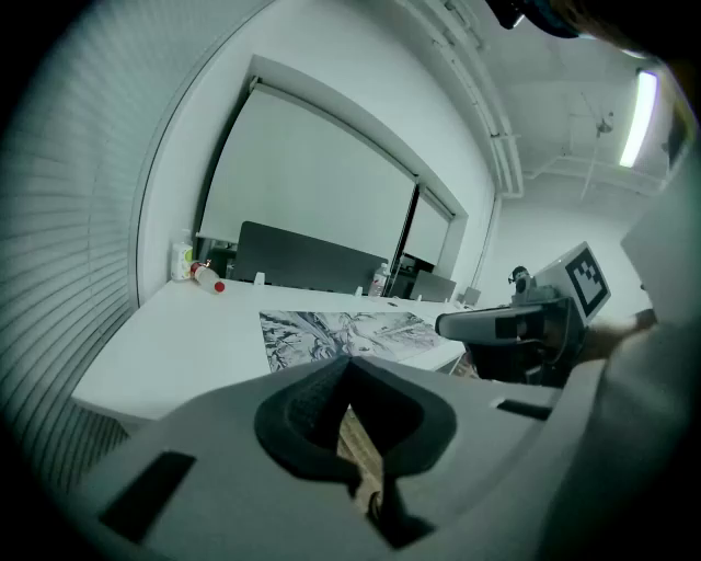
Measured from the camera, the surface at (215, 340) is 0.29m away.
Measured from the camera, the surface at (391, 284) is 1.48m away.
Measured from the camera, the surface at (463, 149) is 1.32m away.
